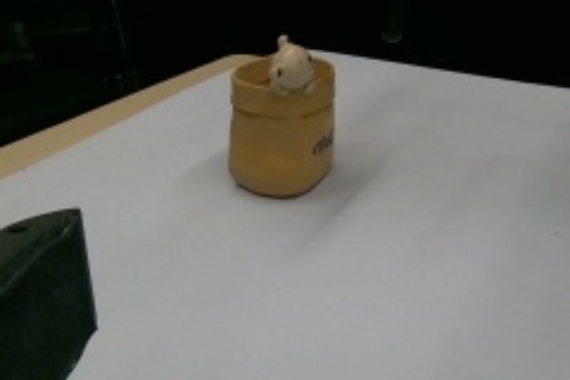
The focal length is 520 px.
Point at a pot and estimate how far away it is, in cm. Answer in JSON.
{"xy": [281, 129], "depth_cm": 33.6}
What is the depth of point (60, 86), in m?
1.28
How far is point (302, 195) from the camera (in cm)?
36.7
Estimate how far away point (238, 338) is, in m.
0.26
